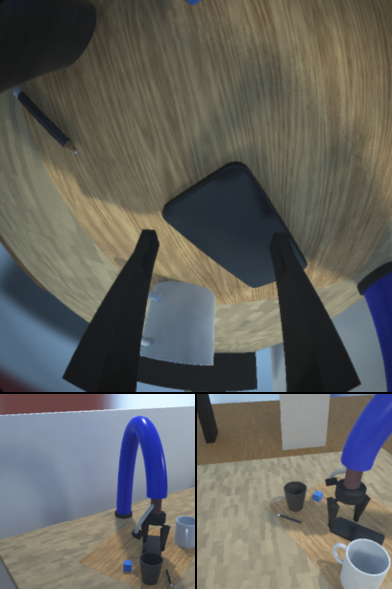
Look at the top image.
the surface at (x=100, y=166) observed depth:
12.2 centimeters
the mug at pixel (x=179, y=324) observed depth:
16.1 centimeters
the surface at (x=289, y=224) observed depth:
13.3 centimeters
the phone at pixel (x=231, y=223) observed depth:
12.8 centimeters
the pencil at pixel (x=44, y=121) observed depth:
9.6 centimeters
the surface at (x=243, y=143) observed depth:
10.1 centimeters
